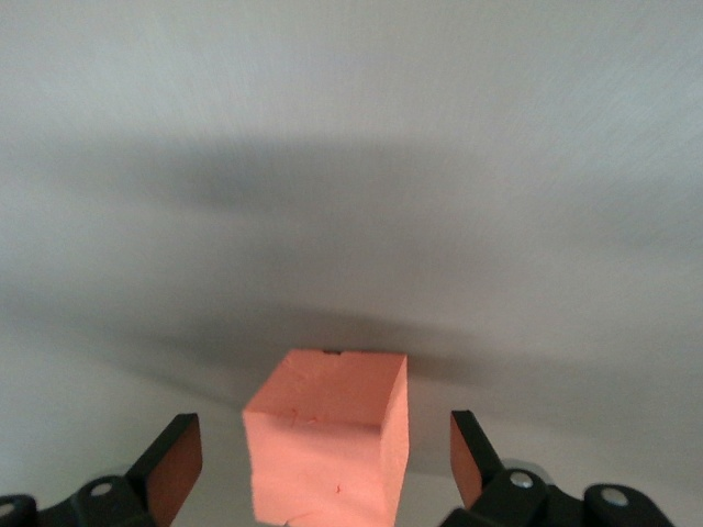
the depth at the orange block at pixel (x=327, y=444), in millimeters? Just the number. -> 165
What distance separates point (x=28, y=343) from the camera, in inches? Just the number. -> 11.3
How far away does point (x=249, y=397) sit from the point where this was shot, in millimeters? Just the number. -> 253
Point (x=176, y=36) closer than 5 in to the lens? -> no
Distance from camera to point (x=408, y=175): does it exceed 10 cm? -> yes
